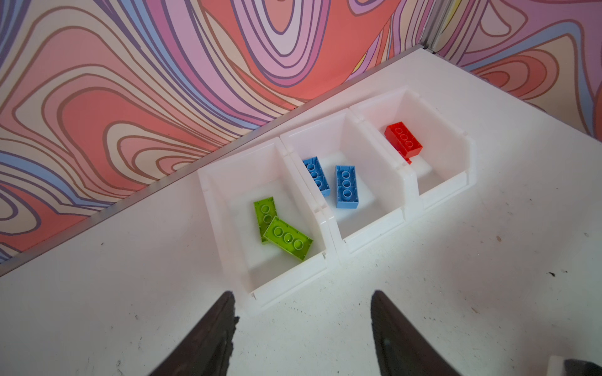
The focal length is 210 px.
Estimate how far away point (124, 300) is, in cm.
28.0
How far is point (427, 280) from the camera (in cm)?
28.1
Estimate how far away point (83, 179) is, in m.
0.32
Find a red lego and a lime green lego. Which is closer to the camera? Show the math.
Red lego: pixel (398, 133), depth ≈ 38.3 cm
Lime green lego: pixel (281, 232), depth ≈ 29.8 cm
Compare the depths: 29.8 < 38.3
Closer: lime green lego
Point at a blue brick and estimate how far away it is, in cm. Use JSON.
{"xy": [348, 200], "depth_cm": 32.3}
